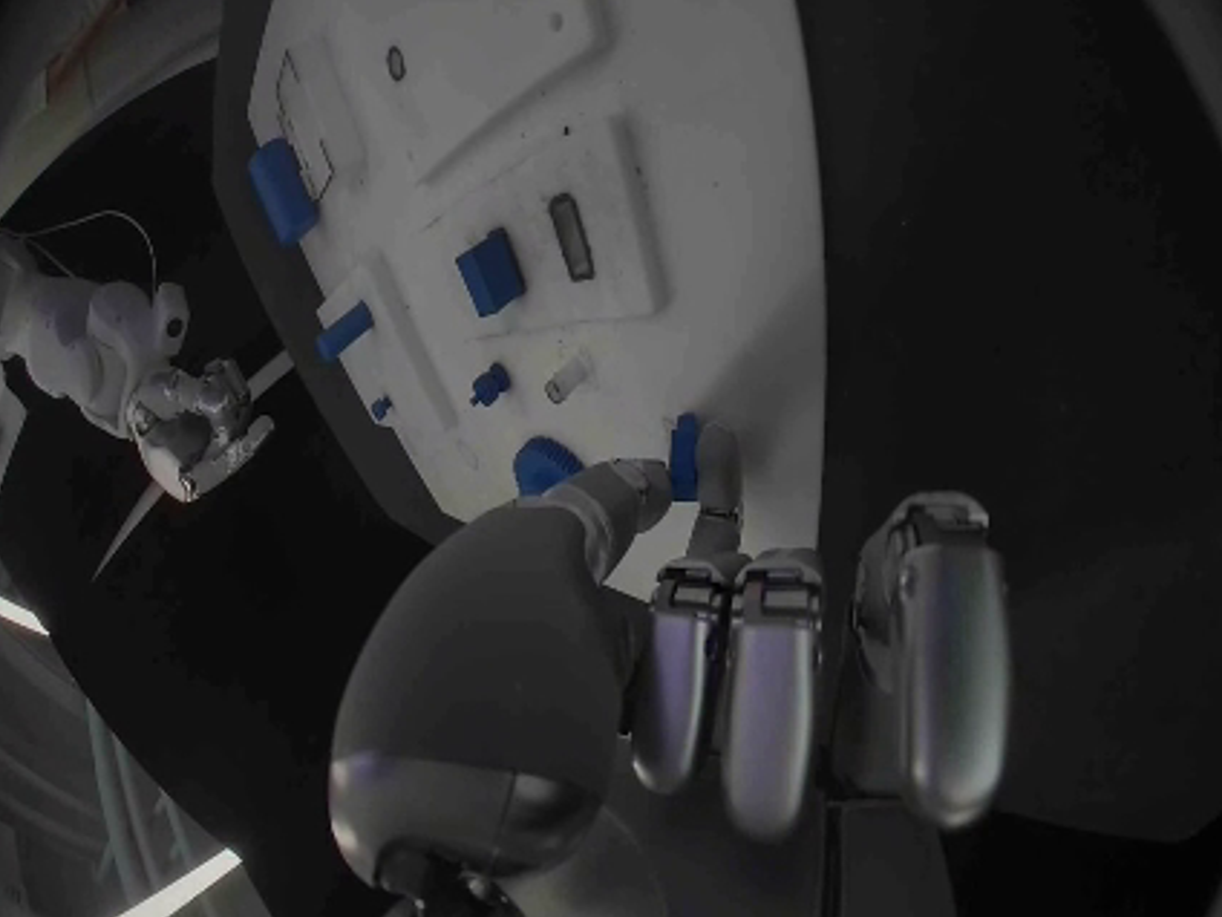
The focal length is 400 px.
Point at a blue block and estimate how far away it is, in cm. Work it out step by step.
Position in the image: (491, 275)
Opposite edges: (479, 243), (504, 305)
Span in the image = sqrt((504 - 479)^2 + (305 - 243)^2) = 67 px
Real span: about 2.1 cm
Distance from the camera = focal length * real span / span in the image = 400 * 2.1 / 67 = 12.5 cm
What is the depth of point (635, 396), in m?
0.156
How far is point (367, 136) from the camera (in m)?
0.139
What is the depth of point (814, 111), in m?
0.069
